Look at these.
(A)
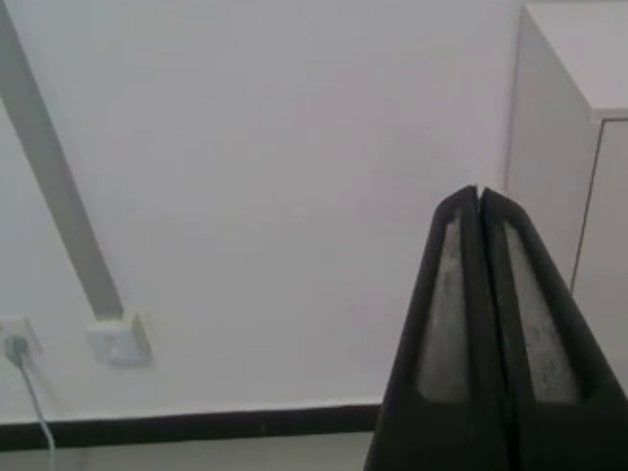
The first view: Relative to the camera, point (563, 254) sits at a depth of 57.8 cm.
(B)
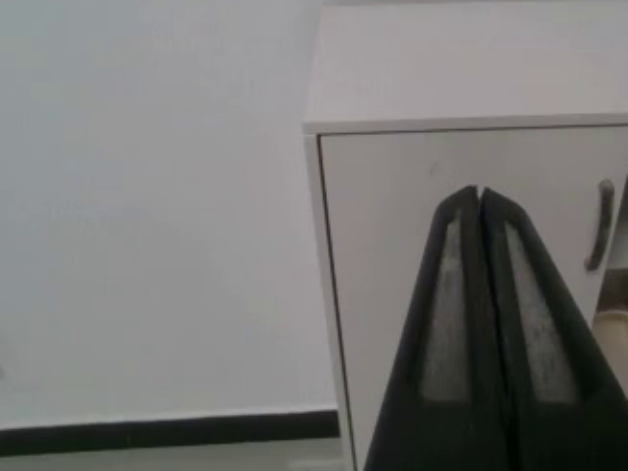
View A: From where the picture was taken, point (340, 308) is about 101.2 cm away.
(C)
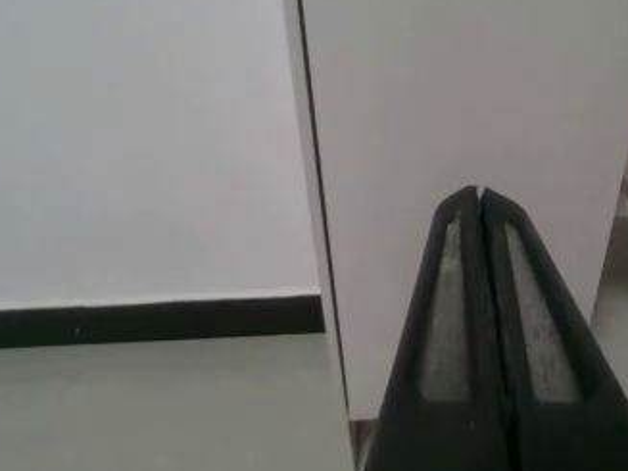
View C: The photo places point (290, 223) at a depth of 89.0 cm.
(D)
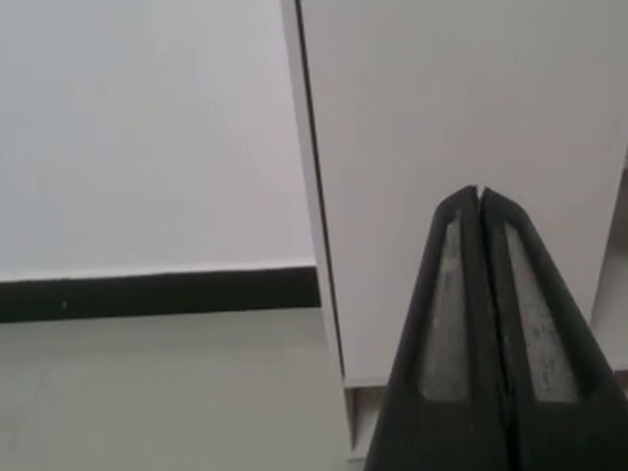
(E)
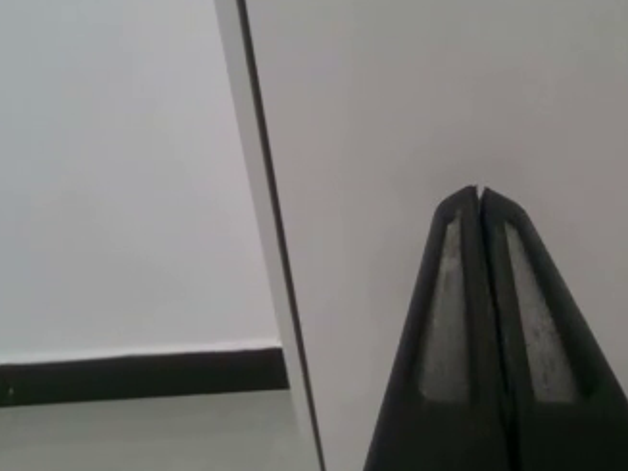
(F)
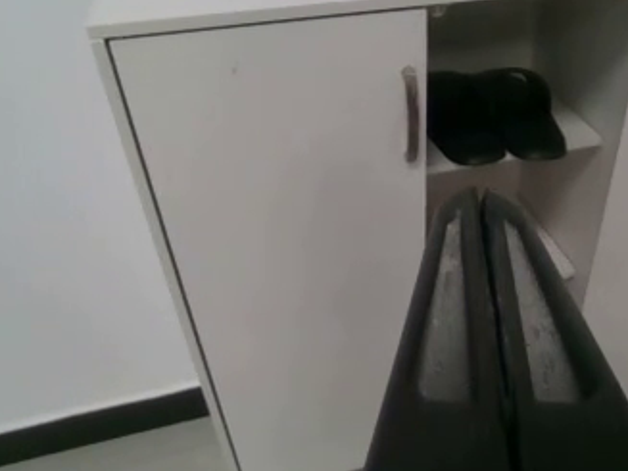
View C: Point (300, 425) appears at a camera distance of 88.5 cm.
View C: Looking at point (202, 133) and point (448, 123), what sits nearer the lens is point (448, 123).
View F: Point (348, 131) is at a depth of 57.2 cm.
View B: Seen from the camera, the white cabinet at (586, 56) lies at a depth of 54.6 cm.
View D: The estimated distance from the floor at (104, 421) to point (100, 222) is 26.0 cm.
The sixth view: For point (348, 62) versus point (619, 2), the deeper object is point (619, 2).
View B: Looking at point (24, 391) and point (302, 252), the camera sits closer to point (302, 252).
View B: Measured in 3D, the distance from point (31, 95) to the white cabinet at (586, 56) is 63.1 cm.
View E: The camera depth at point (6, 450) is 83.4 cm.
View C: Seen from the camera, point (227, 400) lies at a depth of 93.1 cm.
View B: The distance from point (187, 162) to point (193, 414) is 51.1 cm.
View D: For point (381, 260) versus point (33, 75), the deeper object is point (33, 75).
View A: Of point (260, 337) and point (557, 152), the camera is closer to point (557, 152).
